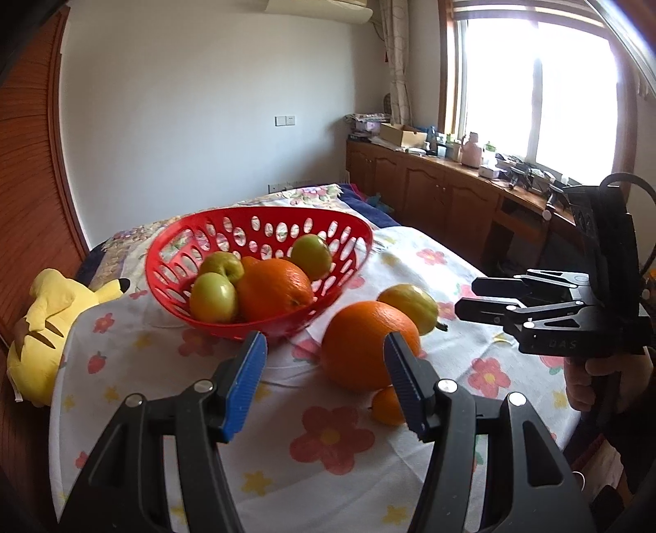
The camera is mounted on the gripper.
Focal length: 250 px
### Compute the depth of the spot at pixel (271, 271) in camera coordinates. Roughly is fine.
The depth of the spot at pixel (271, 271) is 0.2 meters.

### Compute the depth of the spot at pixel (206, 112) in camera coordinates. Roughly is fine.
The depth of the spot at pixel (206, 112) is 1.5 meters.

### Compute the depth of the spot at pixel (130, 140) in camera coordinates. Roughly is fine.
The depth of the spot at pixel (130, 140) is 1.3 meters.

